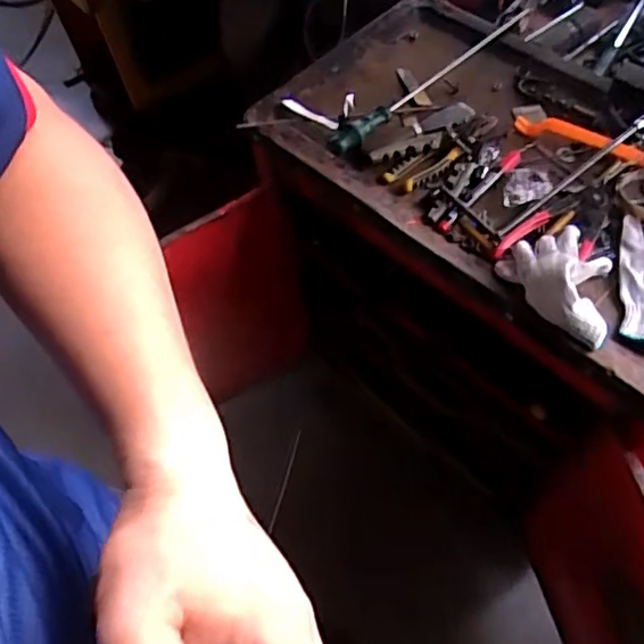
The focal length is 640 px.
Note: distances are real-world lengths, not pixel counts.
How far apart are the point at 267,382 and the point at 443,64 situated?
682 millimetres

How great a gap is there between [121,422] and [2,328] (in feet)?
2.46

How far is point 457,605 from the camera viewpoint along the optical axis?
1.29 m

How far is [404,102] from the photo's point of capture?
831 millimetres

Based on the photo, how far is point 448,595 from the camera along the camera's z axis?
4.251 feet

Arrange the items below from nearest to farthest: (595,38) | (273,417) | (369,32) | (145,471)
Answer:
(145,471) < (369,32) < (595,38) < (273,417)

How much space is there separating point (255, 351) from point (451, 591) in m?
0.61

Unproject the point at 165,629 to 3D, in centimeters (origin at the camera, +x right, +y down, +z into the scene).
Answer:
(-6.1, 12.0, 26.9)

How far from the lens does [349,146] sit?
792 mm

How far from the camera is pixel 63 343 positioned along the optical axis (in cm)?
33.4

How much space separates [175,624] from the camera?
271 millimetres

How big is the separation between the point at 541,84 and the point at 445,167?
22.5 cm

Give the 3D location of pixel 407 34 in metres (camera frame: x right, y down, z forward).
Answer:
(0.126, -0.420, 0.903)

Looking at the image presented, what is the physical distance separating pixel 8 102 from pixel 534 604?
4.046 ft

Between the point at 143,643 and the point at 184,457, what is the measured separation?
75 millimetres

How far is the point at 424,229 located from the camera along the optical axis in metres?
0.74

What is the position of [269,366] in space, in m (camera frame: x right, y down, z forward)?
(-0.098, 0.083, 1.247)

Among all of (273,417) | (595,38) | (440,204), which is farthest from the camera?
(273,417)

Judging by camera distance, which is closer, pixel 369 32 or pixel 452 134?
pixel 452 134

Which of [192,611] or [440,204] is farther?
[440,204]

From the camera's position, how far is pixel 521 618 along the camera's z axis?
48.50 inches

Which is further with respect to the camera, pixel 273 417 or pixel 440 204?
pixel 273 417

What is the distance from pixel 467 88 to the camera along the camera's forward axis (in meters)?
0.86
